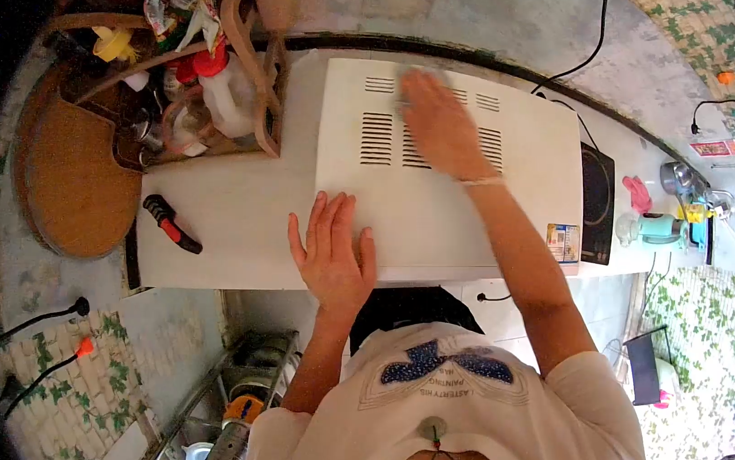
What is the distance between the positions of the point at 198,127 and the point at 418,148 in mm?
517

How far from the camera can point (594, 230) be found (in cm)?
63.2

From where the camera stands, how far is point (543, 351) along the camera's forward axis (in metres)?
0.252

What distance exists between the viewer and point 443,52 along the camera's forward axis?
600 millimetres

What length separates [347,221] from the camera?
317 millimetres

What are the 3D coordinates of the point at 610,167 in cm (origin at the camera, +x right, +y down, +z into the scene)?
(78.2, -23.5, 64.7)

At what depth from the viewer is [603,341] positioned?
164.5 cm

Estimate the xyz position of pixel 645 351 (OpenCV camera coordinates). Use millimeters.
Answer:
(2021, 833, 1125)

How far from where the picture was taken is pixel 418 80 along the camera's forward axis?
351mm

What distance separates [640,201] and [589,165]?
37.2cm

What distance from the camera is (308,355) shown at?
1.141 feet

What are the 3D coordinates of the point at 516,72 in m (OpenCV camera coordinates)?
(0.399, -0.461, 0.621)

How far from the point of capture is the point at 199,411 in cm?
65.0

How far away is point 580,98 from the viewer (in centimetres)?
65.6

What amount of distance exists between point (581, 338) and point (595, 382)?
68 mm
